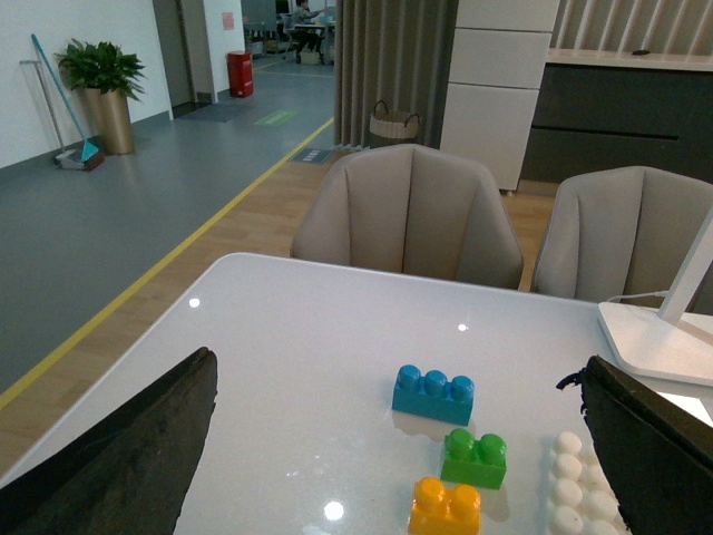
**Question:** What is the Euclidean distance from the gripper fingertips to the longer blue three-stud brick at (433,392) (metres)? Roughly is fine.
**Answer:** Around 0.44 metres, I'd say.

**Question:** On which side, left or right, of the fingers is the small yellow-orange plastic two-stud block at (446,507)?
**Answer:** My answer: right.

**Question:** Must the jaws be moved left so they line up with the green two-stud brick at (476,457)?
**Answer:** No

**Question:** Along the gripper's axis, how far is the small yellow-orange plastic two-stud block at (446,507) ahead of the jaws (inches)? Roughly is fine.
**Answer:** Estimated 6 inches.

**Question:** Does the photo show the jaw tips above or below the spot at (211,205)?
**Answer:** In the photo, the jaw tips are below the spot at (211,205).

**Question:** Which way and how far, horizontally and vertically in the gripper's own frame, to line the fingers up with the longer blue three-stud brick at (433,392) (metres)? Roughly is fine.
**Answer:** Shift 0.08 metres to the right and 0.31 metres down.

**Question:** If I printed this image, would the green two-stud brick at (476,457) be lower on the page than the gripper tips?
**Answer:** Yes.

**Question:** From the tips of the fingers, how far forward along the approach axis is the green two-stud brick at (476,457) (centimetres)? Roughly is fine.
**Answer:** About 22 centimetres, forward only.

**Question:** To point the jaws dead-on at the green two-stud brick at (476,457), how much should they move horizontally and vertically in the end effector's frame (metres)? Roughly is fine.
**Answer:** In gripper coordinates, pointing the fingers straight at the green two-stud brick at (476,457) calls for a shift of 0.11 metres to the right and 0.31 metres down.

